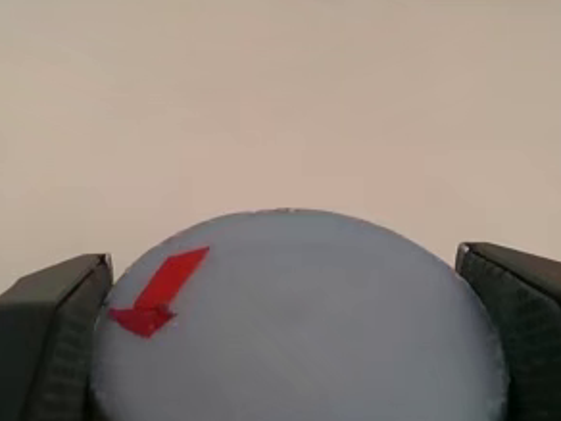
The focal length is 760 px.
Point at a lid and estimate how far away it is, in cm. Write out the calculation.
Pixel: (298, 375)
Edge pixels: (91, 385), (506, 385)
Size in the image = 506 - 91 = 415 px
Physical size ~ 4.3 cm
Distance = focal length * physical size / size in the image = 760 * 4.3 / 415 = 7.9 cm
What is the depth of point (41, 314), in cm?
7.5
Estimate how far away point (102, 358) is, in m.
0.082
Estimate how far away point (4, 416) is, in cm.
6.4
